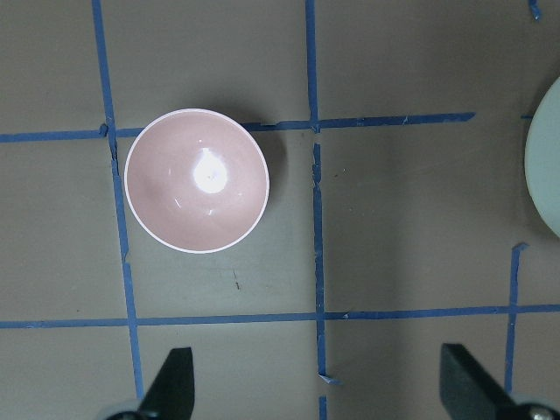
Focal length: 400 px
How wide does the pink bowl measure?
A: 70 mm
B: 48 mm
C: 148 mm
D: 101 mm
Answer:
C: 148 mm
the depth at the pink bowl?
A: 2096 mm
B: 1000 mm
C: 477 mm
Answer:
C: 477 mm
